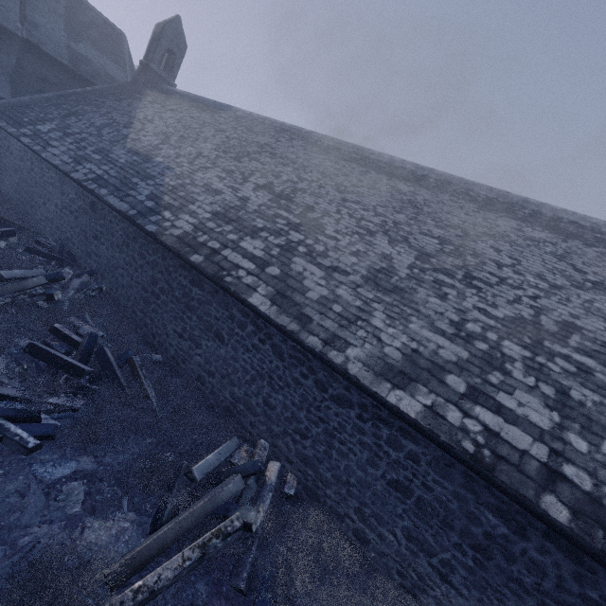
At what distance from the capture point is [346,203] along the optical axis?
9.71 m

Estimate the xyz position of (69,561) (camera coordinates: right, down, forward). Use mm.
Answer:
(-2719, 3005, 3529)

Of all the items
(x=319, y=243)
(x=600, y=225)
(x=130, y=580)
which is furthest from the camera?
(x=600, y=225)

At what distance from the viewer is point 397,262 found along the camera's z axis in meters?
7.68

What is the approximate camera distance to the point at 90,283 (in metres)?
9.36

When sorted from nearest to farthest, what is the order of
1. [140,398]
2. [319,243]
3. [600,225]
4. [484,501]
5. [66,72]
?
[484,501] → [140,398] → [319,243] → [600,225] → [66,72]

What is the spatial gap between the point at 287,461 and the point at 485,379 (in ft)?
13.2

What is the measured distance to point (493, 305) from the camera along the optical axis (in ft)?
21.9

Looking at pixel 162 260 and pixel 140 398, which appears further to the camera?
pixel 162 260

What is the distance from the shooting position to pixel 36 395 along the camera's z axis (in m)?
5.13

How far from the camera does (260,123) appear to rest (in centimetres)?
1482

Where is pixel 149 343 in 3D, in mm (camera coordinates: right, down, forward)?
(-4201, 1099, 8273)

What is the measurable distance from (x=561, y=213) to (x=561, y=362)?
6.21 metres

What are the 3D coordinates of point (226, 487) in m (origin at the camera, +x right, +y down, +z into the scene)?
(-1.19, 2.87, 4.72)

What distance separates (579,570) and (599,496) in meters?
0.97

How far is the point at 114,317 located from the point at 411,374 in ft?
25.1

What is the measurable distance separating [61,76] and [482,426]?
2698 centimetres

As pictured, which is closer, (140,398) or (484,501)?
(484,501)

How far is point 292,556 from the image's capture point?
4617 mm

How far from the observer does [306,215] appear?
29.7ft

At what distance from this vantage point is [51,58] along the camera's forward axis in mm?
17594

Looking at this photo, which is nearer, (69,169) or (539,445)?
(539,445)

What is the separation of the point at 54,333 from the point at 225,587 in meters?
5.74
